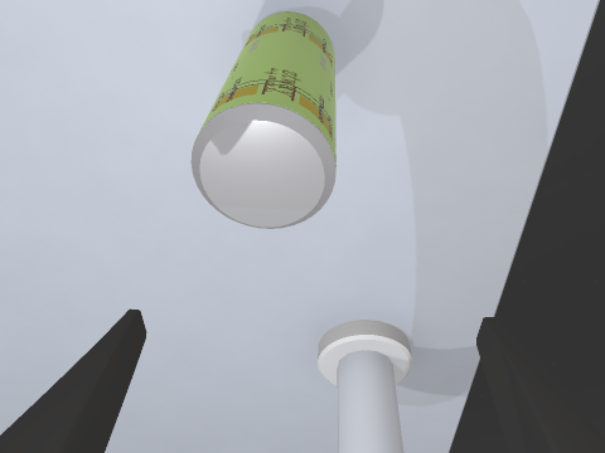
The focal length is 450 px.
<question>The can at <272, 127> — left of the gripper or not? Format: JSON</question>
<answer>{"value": true}</answer>
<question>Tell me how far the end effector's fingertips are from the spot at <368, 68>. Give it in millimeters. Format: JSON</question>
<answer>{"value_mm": 200}</answer>
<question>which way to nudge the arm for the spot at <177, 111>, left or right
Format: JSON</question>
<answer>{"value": "left"}</answer>
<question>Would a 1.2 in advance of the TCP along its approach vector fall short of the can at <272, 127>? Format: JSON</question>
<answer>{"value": true}</answer>
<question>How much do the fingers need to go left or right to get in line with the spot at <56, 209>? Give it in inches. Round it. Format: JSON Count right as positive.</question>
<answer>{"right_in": -8}</answer>
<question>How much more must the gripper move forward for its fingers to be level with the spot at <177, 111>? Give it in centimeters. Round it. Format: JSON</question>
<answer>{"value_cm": 20}</answer>
